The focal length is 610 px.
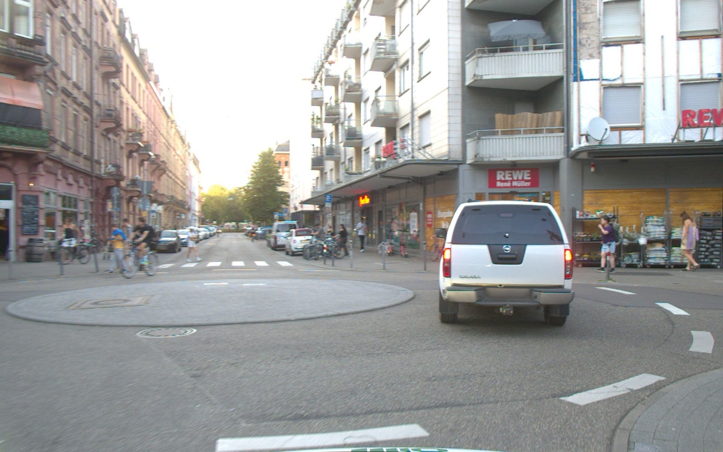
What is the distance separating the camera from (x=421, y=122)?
26027 mm

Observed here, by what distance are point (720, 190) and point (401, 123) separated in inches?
539

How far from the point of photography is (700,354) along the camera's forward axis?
7044 mm

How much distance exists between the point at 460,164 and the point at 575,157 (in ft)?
13.4

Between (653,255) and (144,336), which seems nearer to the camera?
(144,336)

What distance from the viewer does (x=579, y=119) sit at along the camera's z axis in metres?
20.7

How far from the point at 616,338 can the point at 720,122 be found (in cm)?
1290

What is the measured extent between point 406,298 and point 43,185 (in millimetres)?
23099

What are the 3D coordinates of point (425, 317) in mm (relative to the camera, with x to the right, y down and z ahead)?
(917, 1436, 9647)

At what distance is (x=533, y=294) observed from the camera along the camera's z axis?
7.94m

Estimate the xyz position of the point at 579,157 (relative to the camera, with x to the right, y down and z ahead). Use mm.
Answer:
(7173, -2085, 20530)

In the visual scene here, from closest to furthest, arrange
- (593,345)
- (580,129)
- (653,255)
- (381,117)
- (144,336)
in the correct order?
(593,345) < (144,336) < (653,255) < (580,129) < (381,117)

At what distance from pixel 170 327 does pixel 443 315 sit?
3.95 m

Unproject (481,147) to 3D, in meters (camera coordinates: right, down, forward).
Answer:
(4.02, -2.54, 21.52)

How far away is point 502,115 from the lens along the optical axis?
69.8 feet

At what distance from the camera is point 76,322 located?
9.16 meters

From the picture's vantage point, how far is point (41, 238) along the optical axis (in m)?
26.1

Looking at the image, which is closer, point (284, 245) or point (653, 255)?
point (653, 255)

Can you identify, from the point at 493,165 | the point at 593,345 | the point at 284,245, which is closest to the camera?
the point at 593,345

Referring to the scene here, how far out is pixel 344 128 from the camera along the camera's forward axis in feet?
146

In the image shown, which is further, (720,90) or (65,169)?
(65,169)

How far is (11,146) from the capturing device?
953 inches

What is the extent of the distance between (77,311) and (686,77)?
19.2 meters
